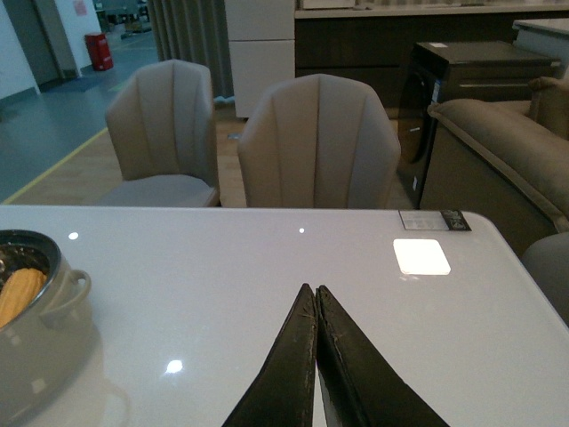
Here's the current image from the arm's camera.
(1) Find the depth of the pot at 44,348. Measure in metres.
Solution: 0.393 metres
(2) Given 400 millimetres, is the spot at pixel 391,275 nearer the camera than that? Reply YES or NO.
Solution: NO
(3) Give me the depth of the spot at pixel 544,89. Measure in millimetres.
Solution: 1444 millimetres
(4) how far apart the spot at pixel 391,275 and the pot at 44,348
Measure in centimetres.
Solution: 51.8 centimetres
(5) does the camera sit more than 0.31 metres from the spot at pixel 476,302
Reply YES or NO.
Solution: YES
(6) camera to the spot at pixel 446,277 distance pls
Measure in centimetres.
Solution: 62.1 centimetres
